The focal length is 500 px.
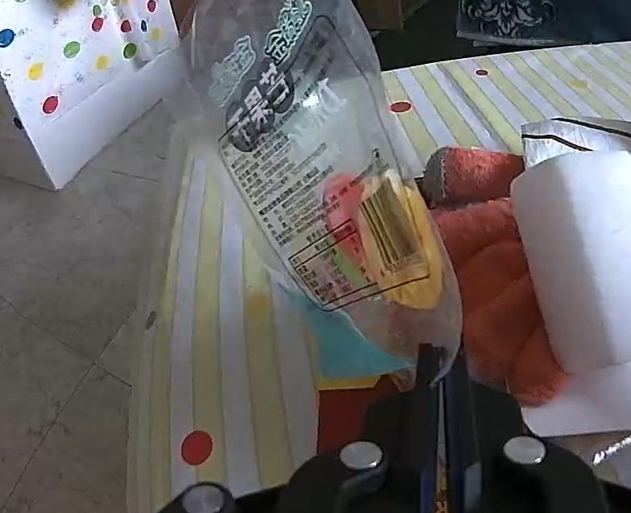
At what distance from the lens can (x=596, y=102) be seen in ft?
0.98

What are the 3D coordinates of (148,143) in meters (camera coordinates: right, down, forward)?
(-0.473, -0.300, 1.302)

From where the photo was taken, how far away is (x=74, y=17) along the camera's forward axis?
3.631 ft

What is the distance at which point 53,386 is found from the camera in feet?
2.60

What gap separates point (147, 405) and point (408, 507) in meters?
0.17

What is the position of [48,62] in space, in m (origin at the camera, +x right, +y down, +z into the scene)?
(-0.726, -0.476, 1.094)

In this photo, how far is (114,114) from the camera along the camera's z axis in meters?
1.33

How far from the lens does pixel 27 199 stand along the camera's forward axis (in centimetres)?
126.6

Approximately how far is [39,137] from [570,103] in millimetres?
1266

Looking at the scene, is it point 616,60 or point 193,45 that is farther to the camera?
point 616,60

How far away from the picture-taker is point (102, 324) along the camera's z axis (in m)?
0.87

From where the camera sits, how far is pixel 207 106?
11.0cm

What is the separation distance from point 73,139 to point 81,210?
0.774 ft

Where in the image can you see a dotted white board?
(4, 17)

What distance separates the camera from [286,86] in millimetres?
100

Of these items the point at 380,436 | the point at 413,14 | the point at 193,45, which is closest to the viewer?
the point at 380,436

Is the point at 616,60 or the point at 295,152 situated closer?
the point at 295,152

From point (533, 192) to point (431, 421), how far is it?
9.5 cm
